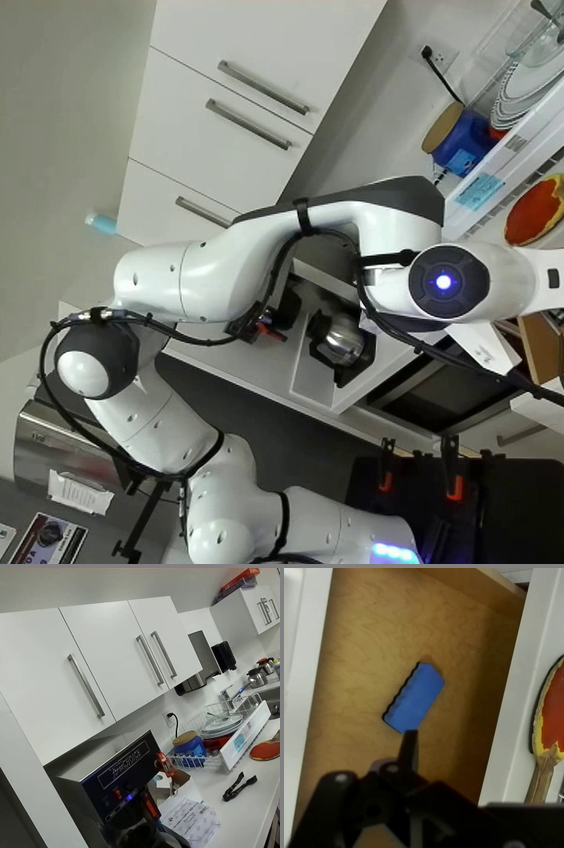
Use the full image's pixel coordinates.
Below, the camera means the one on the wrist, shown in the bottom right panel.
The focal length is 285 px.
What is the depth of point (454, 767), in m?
0.554
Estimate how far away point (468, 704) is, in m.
0.540
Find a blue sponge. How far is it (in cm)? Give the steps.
Position in the image: (415, 698)
Endpoints: (395, 729), (435, 668)
Size in pixels = √((435 - 395)² + (729 - 668)²) = 73 px
Actual size ≈ 11.0 cm
Distance from the camera = focal length × actual size / size in pixels = 285 × 11.0 / 73 = 42.9 cm
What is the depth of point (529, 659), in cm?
36.2
